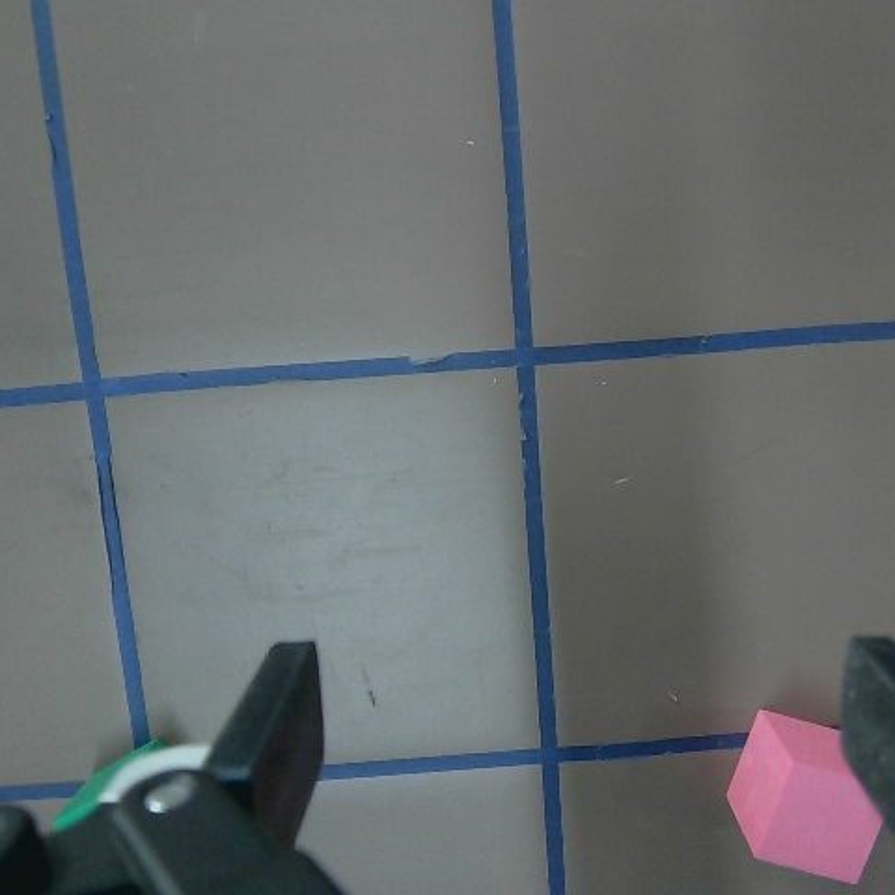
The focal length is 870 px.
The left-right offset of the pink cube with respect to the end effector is 5.3 inches to the right.
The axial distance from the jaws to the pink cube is 10.4 inches.
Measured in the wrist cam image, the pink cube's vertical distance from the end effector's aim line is 8.5 inches down.
